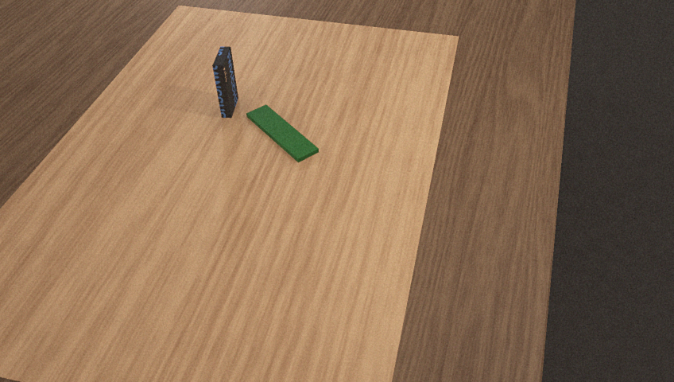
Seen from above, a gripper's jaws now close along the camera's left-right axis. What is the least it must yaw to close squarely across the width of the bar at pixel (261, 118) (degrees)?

37

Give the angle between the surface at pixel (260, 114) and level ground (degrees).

0

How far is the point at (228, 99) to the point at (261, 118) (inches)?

1.8

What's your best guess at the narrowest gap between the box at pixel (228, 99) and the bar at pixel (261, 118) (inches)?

0.7

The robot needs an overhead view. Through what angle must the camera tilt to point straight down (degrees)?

46

